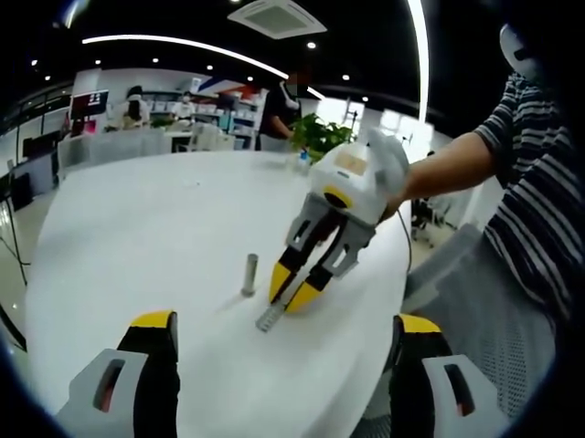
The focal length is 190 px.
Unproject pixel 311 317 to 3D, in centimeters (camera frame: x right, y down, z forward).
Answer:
(2.5, 11.0, 21.5)

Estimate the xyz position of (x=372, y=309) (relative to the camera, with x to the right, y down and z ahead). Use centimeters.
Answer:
(11.7, 11.9, 23.9)

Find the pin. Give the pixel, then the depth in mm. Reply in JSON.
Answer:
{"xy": [249, 275], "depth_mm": 208}

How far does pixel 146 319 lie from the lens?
0.237 feet

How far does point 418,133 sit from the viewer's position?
11.595 ft

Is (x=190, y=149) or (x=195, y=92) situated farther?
(x=195, y=92)

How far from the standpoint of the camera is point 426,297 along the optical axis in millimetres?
262

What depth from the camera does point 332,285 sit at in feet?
0.903

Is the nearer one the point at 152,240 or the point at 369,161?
the point at 369,161

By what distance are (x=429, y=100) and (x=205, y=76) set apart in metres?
5.448

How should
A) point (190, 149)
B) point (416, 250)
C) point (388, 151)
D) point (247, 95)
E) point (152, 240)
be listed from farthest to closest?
point (247, 95) > point (190, 149) > point (416, 250) > point (152, 240) > point (388, 151)

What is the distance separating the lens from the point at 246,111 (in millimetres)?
4347

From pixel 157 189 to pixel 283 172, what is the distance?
60.2 centimetres

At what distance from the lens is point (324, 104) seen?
4.649m

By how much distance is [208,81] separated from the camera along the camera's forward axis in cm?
372.9

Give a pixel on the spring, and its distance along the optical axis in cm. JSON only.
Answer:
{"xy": [270, 318], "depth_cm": 20.1}

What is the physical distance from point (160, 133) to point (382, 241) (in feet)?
4.001

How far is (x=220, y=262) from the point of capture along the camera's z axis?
26.7 centimetres

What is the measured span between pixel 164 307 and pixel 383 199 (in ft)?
0.818
